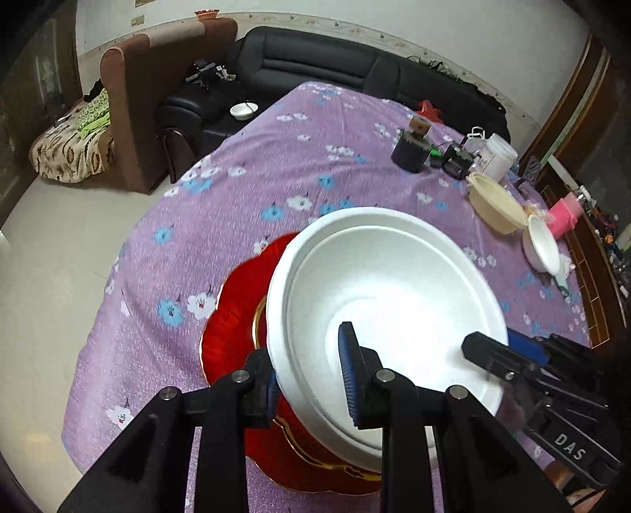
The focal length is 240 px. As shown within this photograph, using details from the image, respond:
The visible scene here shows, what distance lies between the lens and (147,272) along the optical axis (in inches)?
7.32

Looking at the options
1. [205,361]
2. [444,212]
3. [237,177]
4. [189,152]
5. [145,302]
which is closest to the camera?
[205,361]

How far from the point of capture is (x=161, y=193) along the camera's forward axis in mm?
1170

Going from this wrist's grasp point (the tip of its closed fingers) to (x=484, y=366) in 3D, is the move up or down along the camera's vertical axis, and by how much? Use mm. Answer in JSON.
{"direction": "down", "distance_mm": 23}

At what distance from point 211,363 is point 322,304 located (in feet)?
0.26

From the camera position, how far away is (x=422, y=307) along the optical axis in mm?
157

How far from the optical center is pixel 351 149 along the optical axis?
1.176 feet

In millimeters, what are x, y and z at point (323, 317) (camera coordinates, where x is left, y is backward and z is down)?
(-5, -140, 30)

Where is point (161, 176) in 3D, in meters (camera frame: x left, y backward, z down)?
(0.914, -1.176, -0.535)

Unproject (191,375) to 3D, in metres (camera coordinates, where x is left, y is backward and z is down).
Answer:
(0.093, -0.153, 0.083)

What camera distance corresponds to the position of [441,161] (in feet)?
1.29

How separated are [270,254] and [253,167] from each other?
0.16 m

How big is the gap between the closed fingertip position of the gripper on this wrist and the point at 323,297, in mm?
21

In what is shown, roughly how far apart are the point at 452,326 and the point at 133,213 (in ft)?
4.86

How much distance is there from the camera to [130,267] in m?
0.18

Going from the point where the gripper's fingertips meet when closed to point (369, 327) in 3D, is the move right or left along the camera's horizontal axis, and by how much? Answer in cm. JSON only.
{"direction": "right", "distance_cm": 3.5}

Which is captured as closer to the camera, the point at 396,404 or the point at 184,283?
the point at 396,404

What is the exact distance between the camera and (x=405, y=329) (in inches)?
5.89

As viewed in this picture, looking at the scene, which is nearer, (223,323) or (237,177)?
(223,323)

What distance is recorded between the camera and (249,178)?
0.27 metres

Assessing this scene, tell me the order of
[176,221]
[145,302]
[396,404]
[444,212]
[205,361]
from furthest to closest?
1. [444,212]
2. [176,221]
3. [145,302]
4. [205,361]
5. [396,404]

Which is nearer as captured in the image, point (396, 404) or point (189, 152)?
point (396, 404)

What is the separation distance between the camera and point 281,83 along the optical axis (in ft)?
3.52

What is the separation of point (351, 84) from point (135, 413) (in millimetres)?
1544

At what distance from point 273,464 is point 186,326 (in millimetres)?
124

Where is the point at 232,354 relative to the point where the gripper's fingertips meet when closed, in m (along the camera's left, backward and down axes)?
(0.052, -0.011, 0.022)

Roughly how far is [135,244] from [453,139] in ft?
2.33
